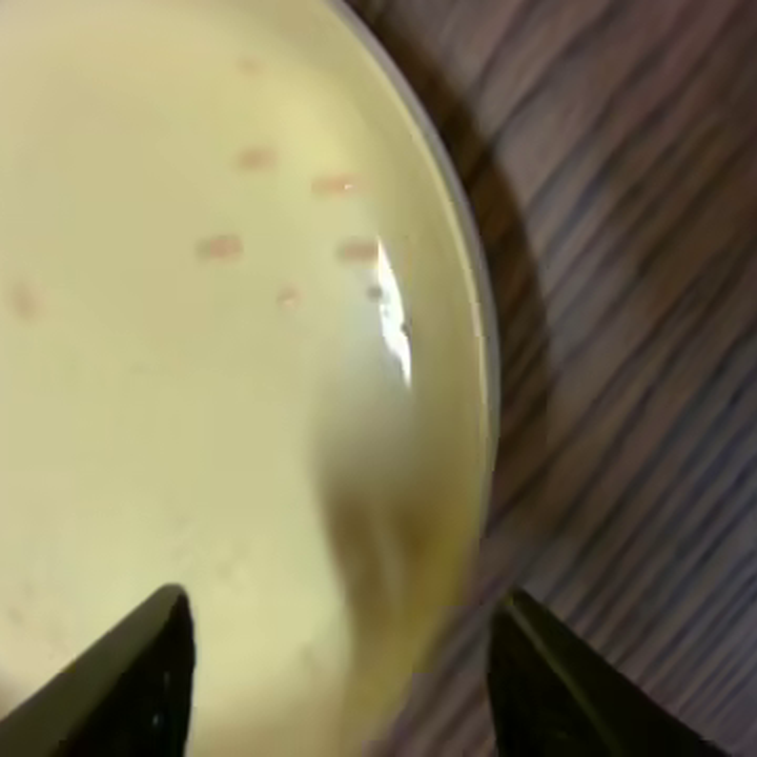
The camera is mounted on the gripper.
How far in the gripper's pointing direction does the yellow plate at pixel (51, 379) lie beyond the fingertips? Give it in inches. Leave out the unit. 2.7
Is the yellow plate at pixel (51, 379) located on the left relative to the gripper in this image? Yes.
